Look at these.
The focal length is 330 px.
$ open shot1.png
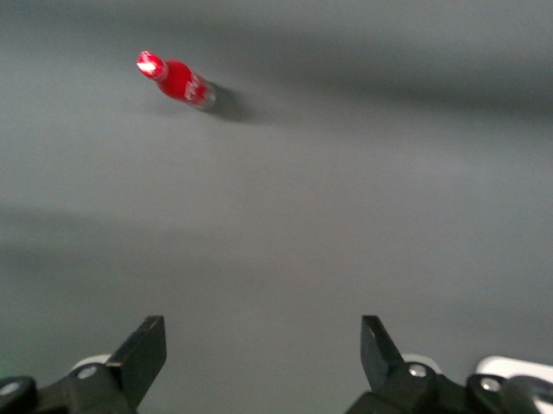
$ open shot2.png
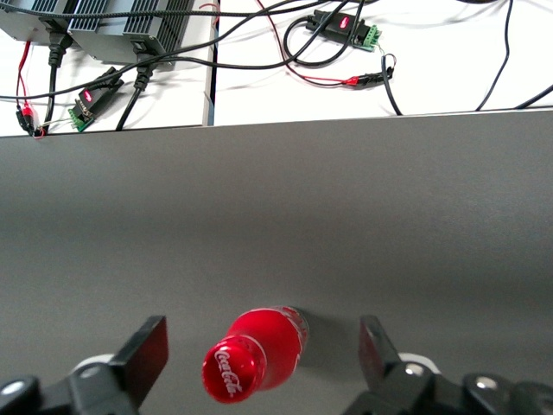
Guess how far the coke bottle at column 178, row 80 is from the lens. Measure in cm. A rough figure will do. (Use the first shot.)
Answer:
46 cm.
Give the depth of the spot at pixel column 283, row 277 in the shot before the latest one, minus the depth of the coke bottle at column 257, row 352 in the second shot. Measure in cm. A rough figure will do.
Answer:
42 cm.
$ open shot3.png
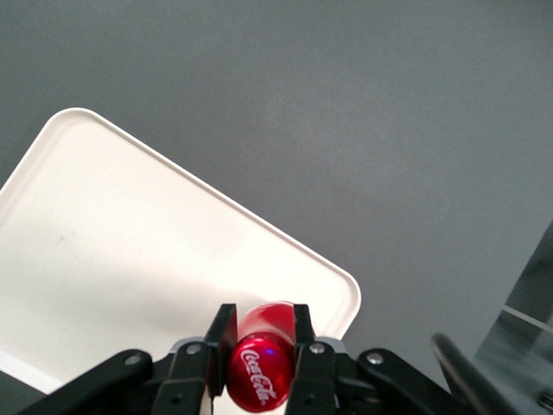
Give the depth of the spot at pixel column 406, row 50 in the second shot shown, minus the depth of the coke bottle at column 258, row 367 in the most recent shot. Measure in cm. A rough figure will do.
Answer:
27 cm.
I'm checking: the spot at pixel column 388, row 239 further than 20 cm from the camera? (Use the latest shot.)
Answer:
Yes.
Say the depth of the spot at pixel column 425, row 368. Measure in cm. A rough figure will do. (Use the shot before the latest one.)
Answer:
9 cm.
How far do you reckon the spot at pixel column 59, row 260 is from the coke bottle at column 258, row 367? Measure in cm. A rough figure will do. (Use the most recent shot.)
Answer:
29 cm.
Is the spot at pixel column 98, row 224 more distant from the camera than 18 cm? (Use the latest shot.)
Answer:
Yes.
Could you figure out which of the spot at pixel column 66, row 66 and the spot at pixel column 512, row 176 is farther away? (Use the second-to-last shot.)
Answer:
The spot at pixel column 66, row 66.
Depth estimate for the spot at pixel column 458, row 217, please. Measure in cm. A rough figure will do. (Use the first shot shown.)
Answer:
56 cm.
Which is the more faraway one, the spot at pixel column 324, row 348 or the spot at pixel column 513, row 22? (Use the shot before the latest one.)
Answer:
The spot at pixel column 513, row 22.
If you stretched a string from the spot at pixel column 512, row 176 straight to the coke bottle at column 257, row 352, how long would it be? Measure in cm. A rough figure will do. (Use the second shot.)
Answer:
31 cm.
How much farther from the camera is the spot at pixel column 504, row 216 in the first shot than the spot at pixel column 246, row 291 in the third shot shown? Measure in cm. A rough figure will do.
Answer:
20 cm.
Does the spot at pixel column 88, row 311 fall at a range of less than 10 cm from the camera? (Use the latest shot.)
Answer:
No.
